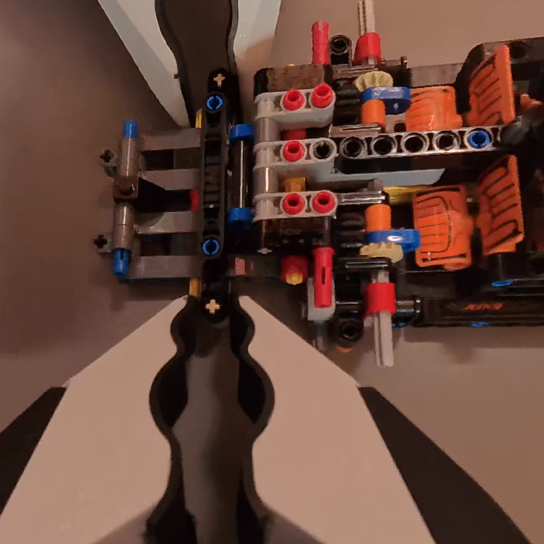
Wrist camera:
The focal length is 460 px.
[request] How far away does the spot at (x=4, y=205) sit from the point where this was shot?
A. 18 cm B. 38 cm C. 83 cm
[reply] A. 18 cm
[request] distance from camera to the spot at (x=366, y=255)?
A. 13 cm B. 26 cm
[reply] A. 13 cm
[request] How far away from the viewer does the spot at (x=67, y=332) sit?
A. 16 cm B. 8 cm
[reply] A. 16 cm
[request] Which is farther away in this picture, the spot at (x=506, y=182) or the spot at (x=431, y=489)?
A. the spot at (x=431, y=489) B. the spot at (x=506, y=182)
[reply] B. the spot at (x=506, y=182)
